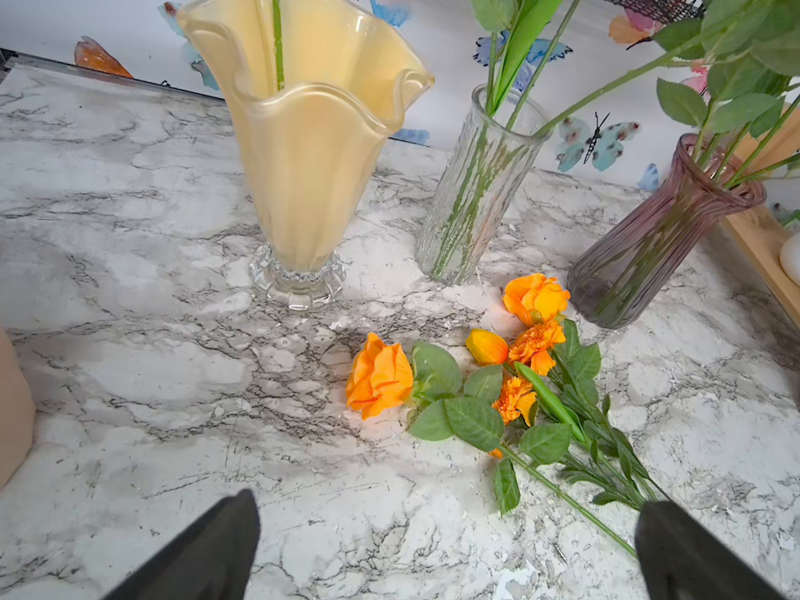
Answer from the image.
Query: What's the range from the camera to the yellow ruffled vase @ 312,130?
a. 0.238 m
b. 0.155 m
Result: a
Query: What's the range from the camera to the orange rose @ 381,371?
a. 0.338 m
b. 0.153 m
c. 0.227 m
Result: a
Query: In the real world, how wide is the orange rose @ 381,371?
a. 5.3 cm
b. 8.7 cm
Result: a
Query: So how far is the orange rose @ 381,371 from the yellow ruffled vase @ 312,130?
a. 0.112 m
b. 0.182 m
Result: b
